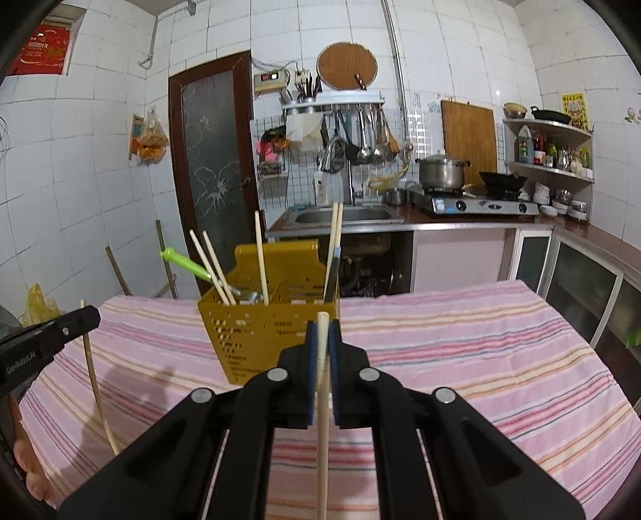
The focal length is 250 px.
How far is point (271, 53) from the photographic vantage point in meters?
1.116

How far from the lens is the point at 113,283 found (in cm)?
109.2

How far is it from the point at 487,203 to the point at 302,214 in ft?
3.066

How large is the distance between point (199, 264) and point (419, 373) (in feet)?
5.856

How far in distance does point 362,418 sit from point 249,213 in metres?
1.617

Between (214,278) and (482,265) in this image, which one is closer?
(214,278)

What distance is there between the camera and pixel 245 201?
4.995ft

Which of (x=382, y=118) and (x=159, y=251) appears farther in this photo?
(x=159, y=251)

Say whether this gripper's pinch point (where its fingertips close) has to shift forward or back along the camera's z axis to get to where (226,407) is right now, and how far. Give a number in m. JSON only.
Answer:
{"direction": "back", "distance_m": 0.066}

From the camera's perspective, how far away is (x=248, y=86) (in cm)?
121.2

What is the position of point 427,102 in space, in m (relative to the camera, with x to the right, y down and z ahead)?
(0.669, -1.012, 1.212)

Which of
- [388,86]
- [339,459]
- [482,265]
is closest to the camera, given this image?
[339,459]

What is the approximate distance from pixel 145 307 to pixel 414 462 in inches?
23.45

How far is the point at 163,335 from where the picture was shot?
373mm

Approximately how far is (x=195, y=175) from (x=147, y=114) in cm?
69.0

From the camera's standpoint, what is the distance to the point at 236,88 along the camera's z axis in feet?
4.001

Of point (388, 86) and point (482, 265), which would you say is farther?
point (388, 86)

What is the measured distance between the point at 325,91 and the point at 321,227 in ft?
3.029

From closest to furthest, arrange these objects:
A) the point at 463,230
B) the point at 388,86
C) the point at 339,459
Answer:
1. the point at 339,459
2. the point at 463,230
3. the point at 388,86

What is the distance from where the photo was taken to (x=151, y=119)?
1.216m

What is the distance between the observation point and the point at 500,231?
3.261ft

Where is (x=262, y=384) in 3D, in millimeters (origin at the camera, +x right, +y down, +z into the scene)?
(-19, 38, 69)

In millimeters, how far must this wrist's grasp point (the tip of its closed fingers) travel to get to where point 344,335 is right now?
246

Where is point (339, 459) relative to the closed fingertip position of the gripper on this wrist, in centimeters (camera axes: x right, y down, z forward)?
(1.6, 15.3, 5.2)

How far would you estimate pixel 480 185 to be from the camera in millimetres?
1299

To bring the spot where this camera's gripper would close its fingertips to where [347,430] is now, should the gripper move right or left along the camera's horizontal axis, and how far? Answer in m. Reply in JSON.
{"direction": "right", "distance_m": 0.026}

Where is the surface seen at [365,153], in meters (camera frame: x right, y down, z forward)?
(0.240, -0.597, 1.240)
